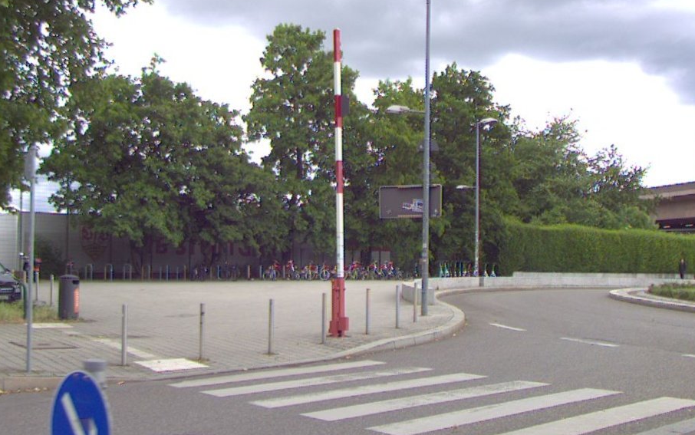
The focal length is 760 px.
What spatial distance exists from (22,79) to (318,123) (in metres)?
29.7

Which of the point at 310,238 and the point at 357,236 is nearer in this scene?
the point at 310,238

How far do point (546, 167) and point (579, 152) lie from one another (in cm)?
336

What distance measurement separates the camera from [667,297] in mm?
23692

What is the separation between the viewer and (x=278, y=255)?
47.3 m

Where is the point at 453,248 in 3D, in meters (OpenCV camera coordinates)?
(8.40, 2.38, 61.57)

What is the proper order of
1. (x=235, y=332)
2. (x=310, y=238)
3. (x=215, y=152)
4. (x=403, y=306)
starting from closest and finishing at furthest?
1. (x=235, y=332)
2. (x=403, y=306)
3. (x=215, y=152)
4. (x=310, y=238)

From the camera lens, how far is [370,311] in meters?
18.8

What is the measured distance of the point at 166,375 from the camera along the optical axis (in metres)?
9.85

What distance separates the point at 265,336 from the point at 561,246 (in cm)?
5109

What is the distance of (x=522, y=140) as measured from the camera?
232ft

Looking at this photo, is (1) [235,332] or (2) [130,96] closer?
(1) [235,332]

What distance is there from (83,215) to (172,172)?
5.35 metres

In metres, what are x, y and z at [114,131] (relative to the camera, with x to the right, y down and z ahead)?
(-11.55, -4.08, 36.71)

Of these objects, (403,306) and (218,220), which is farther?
(218,220)

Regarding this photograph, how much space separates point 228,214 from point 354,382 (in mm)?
33444

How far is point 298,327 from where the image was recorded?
15.0 meters

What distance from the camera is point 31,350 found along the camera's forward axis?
10.8 m

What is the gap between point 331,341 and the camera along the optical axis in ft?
43.9

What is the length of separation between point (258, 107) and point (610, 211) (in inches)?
1538

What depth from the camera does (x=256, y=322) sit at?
1596 cm

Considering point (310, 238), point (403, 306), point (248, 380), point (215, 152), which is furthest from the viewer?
point (310, 238)

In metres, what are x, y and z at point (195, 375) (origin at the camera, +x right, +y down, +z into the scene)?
(-2.01, 2.01, 9.78)
